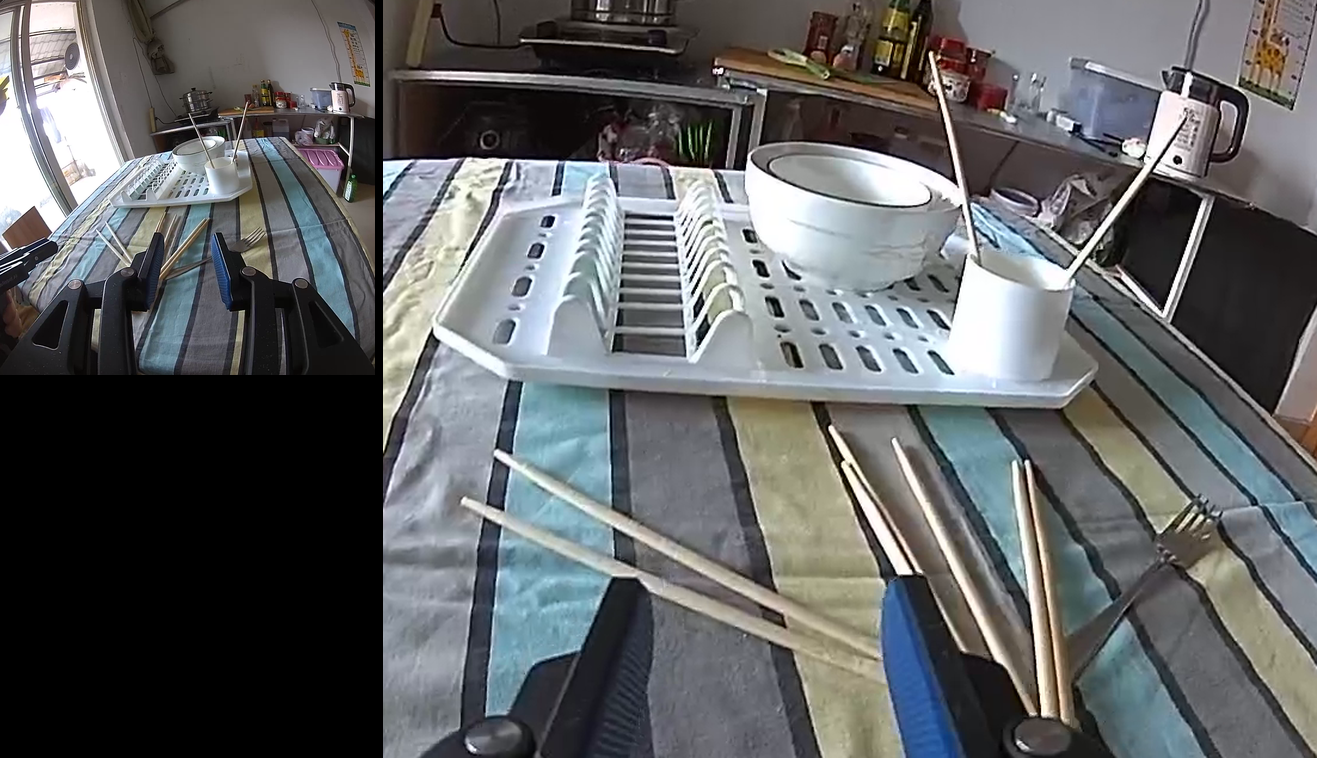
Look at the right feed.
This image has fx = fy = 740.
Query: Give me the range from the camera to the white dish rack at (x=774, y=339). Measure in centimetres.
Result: 42.1
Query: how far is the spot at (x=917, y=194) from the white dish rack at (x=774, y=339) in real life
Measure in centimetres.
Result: 18.1
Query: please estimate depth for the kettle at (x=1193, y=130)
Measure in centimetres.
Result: 139.1
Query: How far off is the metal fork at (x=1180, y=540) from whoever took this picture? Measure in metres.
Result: 0.344
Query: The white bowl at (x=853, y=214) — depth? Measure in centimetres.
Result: 44.5
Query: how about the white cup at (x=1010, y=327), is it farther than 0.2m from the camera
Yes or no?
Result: Yes.
